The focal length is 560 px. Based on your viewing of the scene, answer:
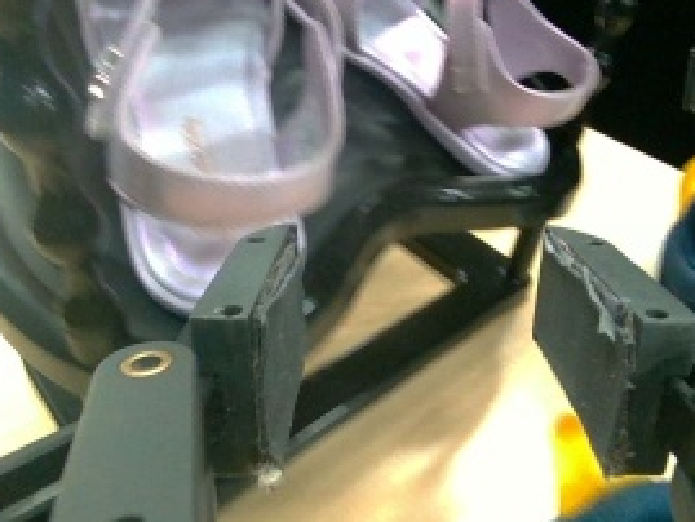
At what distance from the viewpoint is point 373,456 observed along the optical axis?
0.260 meters

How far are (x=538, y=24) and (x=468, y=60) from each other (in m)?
0.051

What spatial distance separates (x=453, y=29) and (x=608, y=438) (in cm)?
18.1

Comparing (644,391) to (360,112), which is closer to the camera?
(644,391)

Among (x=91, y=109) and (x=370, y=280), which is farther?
(x=370, y=280)

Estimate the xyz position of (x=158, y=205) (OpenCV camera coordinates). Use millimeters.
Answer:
(-46, -14, 142)

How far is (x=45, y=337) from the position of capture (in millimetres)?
158

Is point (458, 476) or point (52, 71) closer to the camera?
point (52, 71)

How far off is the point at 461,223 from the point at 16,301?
6.55 inches

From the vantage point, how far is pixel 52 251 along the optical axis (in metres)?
0.135

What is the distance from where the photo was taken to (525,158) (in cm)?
26.1

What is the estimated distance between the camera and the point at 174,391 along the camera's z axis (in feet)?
0.221

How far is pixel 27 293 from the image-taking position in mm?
160

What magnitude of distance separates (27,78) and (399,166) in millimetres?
155

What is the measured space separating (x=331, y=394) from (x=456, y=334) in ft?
0.272

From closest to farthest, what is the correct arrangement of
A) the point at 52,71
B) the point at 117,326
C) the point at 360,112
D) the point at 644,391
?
1. the point at 644,391
2. the point at 52,71
3. the point at 117,326
4. the point at 360,112

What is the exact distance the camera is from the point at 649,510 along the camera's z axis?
13.7cm

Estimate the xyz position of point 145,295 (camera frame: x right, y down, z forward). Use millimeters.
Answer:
(-59, 11, 170)

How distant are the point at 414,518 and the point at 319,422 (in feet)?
0.197

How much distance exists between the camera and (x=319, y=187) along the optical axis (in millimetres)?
160

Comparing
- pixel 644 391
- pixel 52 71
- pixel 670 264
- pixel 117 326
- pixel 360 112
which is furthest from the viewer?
pixel 670 264

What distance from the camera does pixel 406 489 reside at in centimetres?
24.8

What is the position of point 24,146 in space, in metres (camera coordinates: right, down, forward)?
(-0.064, -0.023, 0.117)
